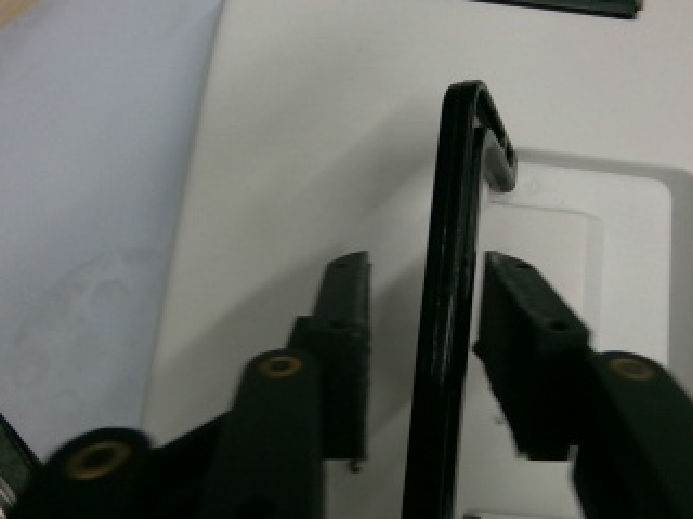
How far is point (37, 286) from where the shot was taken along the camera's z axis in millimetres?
159

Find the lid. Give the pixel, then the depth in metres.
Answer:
(295, 141), 0.132 metres

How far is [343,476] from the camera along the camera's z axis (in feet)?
0.393

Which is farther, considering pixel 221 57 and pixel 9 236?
pixel 9 236

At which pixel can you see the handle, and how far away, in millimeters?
[455, 217], 83 millimeters

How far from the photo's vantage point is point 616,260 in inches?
4.97

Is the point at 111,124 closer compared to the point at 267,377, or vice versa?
the point at 267,377

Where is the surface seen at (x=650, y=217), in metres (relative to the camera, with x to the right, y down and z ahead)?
(0.087, -0.012, 0.127)

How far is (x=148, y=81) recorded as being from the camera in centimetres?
16.5

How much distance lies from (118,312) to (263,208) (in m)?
0.065

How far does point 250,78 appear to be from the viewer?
13.6cm

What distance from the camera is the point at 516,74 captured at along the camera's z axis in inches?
5.14

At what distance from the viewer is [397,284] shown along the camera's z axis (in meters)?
0.125

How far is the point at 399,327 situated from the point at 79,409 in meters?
0.106

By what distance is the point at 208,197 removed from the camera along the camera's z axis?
13.1 centimetres

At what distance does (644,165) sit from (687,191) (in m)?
0.014

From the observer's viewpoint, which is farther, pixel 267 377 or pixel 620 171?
pixel 620 171

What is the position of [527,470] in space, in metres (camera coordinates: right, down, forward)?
(0.046, 0.053, 0.115)

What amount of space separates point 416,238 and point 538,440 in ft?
0.217
